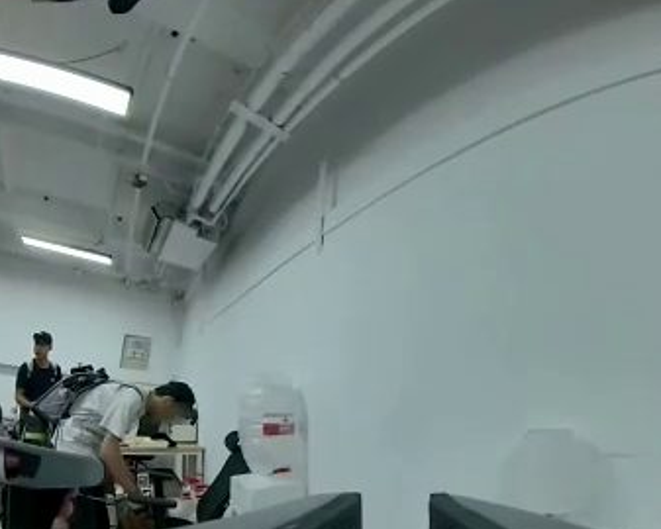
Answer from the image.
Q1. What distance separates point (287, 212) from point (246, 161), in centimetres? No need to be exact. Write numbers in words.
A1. fifty-one centimetres

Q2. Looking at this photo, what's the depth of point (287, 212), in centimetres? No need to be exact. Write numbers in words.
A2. two hundred fifty-eight centimetres

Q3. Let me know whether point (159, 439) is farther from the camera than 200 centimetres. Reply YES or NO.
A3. YES

